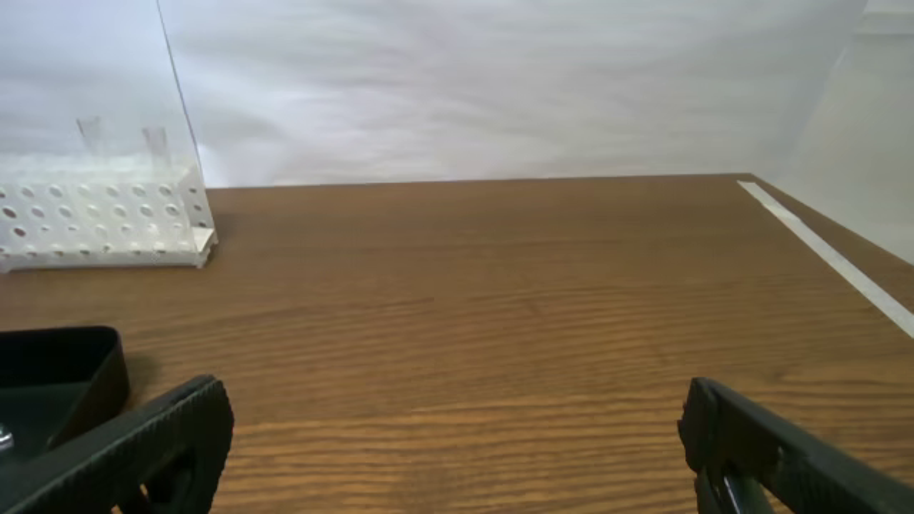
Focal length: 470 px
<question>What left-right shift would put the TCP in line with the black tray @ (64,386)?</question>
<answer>Roughly 10.8 inches to the left for the black tray.</answer>
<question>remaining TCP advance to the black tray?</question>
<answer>The black tray is 5.0 inches ahead.</answer>
